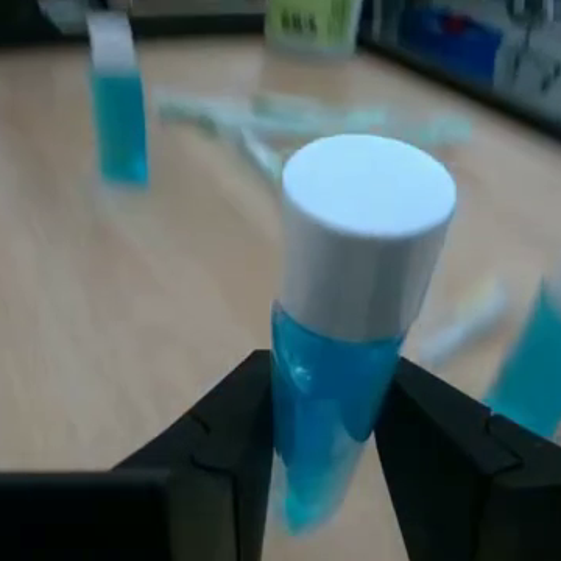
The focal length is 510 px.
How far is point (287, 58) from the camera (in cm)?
55.1
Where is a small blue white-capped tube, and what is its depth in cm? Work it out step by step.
Position in the image: (116, 75)
Edges: (92, 101), (144, 96)
Size in pixels = √((144 - 92)² + (101 - 96)²) = 52 px
True size ≈ 3.2 cm
Distance = focal length · true size / size in pixels = 510 · 3.2 / 52 = 31.4 cm
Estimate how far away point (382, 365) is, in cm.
7.4
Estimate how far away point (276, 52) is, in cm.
56.7
